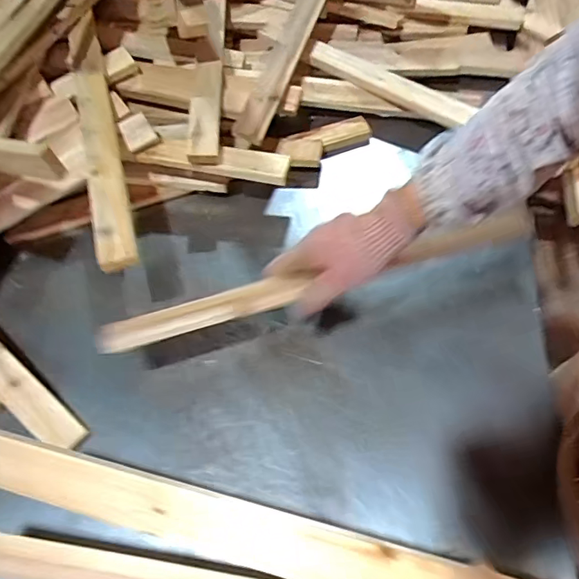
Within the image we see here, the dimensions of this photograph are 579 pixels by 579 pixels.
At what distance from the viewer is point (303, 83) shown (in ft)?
2.321

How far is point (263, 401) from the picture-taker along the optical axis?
54.2 cm

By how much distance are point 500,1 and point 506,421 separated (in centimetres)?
66.9

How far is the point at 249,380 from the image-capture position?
556 millimetres

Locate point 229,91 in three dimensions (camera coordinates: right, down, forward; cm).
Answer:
(-8.3, -27.2, 67.4)

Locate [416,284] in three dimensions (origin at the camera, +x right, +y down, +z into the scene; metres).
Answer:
(0.156, -0.006, 0.603)

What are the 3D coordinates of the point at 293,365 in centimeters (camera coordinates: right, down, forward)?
(0.5, 8.7, 56.2)

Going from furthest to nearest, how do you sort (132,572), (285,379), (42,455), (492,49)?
1. (492,49)
2. (285,379)
3. (42,455)
4. (132,572)

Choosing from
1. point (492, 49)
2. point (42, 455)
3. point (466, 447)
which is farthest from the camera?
point (492, 49)

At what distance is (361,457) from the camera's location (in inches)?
19.96

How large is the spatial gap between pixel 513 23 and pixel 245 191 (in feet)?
1.645

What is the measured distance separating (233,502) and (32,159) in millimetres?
395

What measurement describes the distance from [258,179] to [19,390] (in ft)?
1.217

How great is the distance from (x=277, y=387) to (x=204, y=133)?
32.8 cm

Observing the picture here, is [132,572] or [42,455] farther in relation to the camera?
[42,455]

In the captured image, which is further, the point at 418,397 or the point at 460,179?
the point at 418,397

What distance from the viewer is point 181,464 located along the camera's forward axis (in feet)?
1.687

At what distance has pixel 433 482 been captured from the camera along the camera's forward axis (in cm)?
48.4

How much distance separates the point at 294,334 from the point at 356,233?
0.162 m

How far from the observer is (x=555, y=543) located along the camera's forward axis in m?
0.448

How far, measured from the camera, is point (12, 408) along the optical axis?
534 millimetres

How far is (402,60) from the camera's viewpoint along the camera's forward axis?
2.396 ft

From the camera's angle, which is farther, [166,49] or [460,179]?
[166,49]
